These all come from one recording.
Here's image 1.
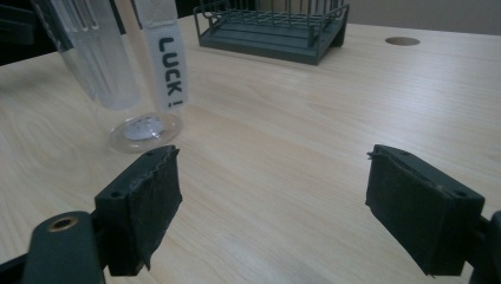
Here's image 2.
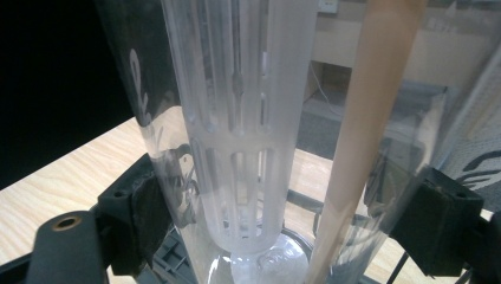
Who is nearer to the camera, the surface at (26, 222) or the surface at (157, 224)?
the surface at (157, 224)

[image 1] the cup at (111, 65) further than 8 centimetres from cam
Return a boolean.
true

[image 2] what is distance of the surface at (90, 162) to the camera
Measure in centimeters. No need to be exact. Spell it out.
thirty-seven centimetres

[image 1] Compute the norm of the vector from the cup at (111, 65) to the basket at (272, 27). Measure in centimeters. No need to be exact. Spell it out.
twenty-eight centimetres

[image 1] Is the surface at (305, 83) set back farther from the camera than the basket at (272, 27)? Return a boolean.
false

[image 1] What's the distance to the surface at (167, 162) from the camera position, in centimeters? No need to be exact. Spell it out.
eight centimetres

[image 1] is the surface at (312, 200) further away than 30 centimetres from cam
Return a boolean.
false

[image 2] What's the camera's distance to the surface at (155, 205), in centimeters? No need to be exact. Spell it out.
eight centimetres

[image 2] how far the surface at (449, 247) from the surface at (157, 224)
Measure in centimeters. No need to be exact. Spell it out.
eight centimetres

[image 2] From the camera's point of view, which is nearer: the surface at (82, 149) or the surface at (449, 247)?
the surface at (449, 247)

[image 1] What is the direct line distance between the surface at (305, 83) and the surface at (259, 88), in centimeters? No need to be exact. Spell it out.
five centimetres

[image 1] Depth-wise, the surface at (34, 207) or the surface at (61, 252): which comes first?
the surface at (61, 252)

